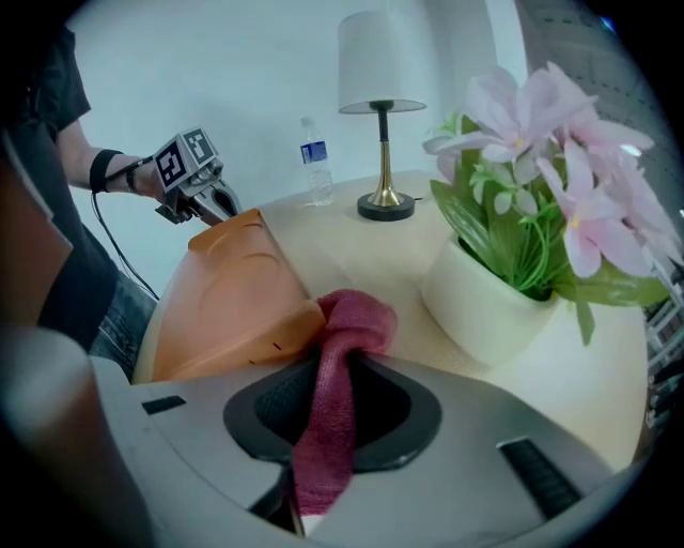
Question: Let me know the depth of the dark pink cloth seen at x=353, y=322. Tell me briefly.
Answer: Around 10.2 centimeters.

Question: Let me know the depth of point x=461, y=347. Tell me briefly.
Answer: Around 12.2 centimeters.

Question: Let me know the depth of point x=326, y=274. Tell me briefly.
Answer: Around 22.5 centimeters.

Question: Let me know the depth of point x=298, y=127. Tell me briefly.
Answer: Around 44.2 centimeters.

Question: Let me know the depth of point x=448, y=185. Tell me briefly.
Answer: Around 9.5 centimeters.

Question: Let me know the depth of point x=395, y=341. Tell me briefly.
Answer: Around 14.2 centimeters.

Question: distance camera point x=400, y=354
Answer in a sentence.
Answer: It's 13.2 centimeters away.

Question: What distance is point x=348, y=277 from the camera at? Tell me briefly.
Answer: Around 21.3 centimeters.

